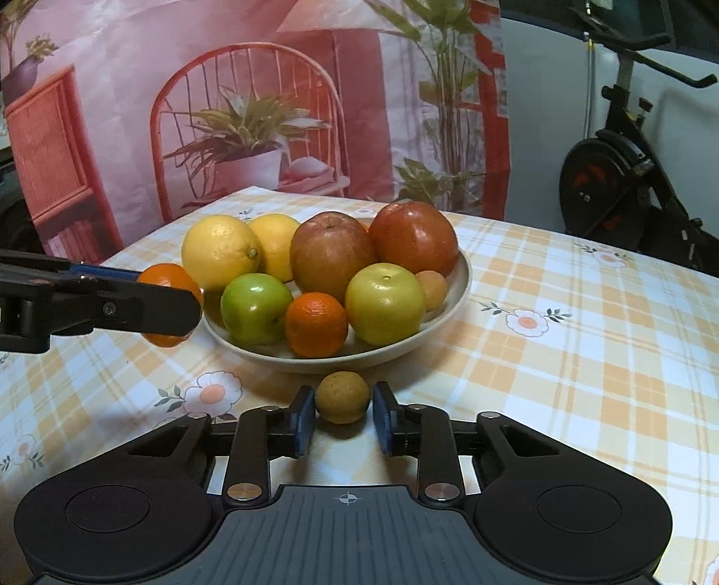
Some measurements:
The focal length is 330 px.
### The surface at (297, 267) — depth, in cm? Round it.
Somewhere near 22 cm.

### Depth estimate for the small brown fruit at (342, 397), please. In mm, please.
I'd estimate 141 mm.

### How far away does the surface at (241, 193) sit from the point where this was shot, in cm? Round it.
About 59 cm.

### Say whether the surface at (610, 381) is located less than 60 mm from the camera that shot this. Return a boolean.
false

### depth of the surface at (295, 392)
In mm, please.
Roughly 186 mm.

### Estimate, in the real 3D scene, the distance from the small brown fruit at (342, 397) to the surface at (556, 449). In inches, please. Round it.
The distance is about 4 in.

